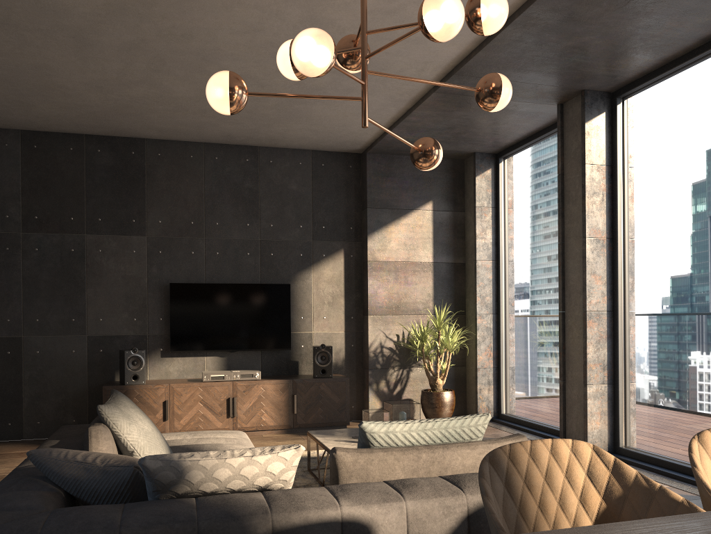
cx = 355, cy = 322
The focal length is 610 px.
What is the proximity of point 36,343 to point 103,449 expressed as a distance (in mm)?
3964

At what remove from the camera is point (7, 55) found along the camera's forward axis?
4.38m

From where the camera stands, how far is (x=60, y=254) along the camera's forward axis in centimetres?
614

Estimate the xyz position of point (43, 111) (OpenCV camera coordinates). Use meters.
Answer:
(-2.82, -1.91, 5.53)

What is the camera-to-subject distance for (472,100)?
5.22m

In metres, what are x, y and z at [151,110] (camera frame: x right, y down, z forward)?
(-1.84, -1.92, 5.52)

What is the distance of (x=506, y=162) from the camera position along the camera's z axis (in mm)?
6764

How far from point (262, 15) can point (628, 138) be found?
302cm

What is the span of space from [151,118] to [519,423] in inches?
188

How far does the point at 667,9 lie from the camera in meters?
3.71

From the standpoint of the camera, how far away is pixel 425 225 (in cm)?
702

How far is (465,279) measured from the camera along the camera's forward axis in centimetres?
716

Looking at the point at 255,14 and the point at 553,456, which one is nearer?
the point at 553,456

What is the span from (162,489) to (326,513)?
20.4 inches

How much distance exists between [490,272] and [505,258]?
23 cm

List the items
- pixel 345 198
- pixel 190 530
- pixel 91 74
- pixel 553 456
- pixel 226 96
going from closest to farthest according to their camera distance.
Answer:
1. pixel 553 456
2. pixel 190 530
3. pixel 226 96
4. pixel 91 74
5. pixel 345 198

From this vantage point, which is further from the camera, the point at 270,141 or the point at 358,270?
the point at 358,270

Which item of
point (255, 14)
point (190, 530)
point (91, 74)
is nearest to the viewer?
point (190, 530)

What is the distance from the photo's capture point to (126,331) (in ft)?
20.7

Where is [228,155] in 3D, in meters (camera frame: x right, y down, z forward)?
(-1.37, -1.80, 6.59)

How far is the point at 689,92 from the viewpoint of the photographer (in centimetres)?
434

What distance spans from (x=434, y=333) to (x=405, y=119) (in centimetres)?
234

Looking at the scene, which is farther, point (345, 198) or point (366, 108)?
point (345, 198)
